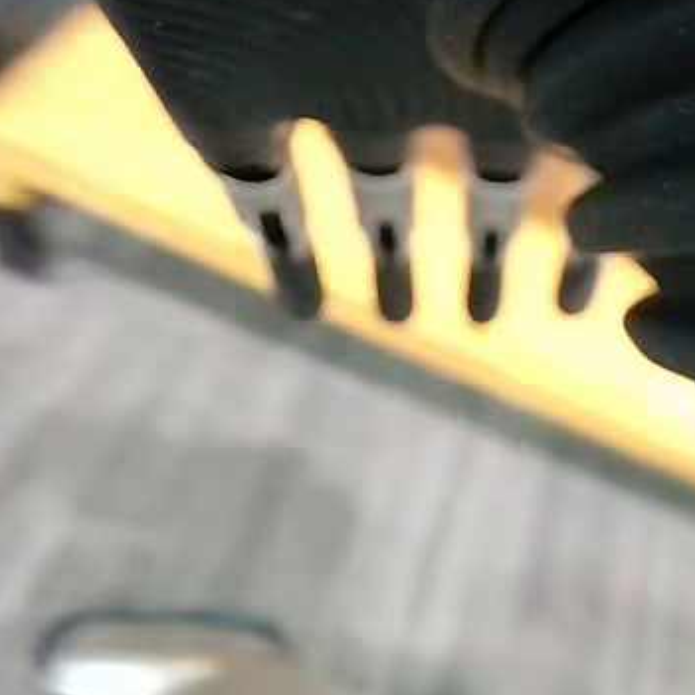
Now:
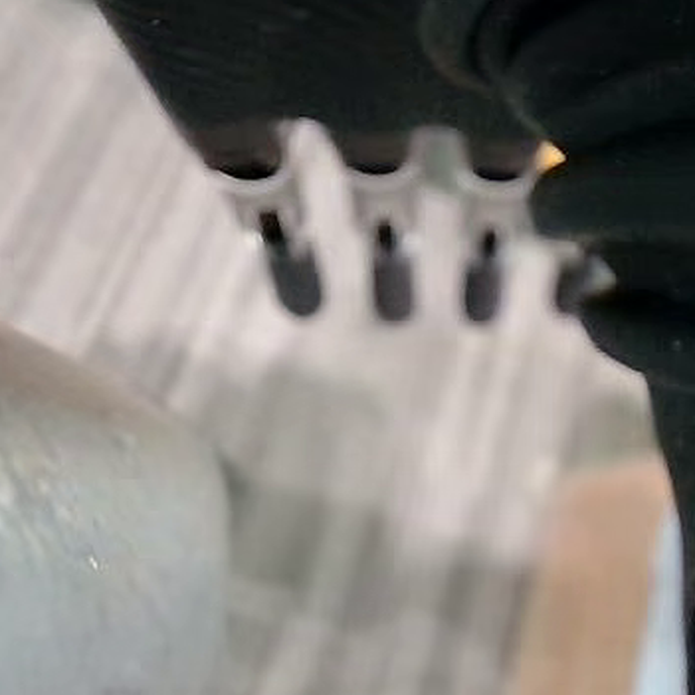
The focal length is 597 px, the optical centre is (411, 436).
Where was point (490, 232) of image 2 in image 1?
on the gripper
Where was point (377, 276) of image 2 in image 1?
on the gripper
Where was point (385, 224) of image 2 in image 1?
on the gripper
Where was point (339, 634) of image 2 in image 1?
out of view
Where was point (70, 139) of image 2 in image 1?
[254, 482]
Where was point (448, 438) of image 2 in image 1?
out of view
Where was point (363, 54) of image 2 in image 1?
on the gripper
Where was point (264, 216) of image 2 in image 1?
on the gripper
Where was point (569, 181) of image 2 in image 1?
on the gripper
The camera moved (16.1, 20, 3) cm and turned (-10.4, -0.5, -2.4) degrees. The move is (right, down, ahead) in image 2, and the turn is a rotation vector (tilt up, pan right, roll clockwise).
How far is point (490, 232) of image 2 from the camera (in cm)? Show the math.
In image 1: it moves with the camera, so can't triangulate
Estimated depth ~ 14.8 cm
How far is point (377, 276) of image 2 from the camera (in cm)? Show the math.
In image 1: it moves with the camera, so can't triangulate
Estimated depth ~ 17.9 cm
